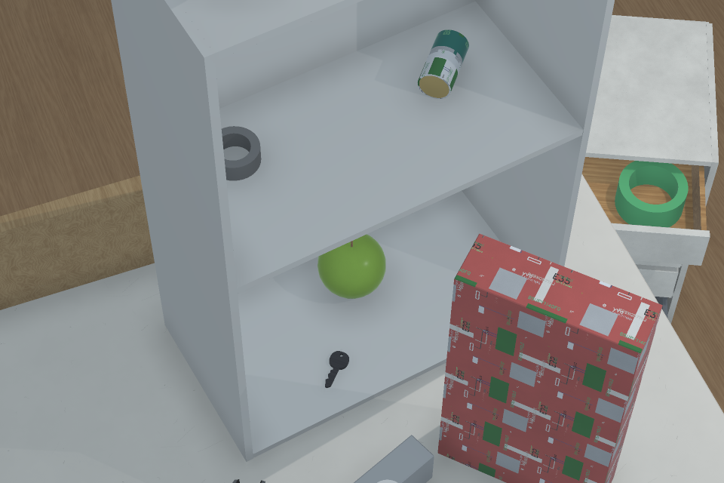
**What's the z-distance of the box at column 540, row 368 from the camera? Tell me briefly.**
I'd estimate 1.47 m.

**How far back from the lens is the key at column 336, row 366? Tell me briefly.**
1.73 m from the camera.

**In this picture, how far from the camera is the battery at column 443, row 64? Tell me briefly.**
Around 1.54 m.

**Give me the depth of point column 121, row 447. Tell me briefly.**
1.68 m.

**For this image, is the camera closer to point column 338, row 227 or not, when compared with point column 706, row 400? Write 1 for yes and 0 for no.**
1

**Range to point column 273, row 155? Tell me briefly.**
1.51 m from the camera.

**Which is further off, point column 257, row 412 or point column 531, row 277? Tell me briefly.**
Point column 257, row 412 lies farther out.

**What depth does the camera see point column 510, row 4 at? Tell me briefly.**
It's roughly 1.56 m from the lens.

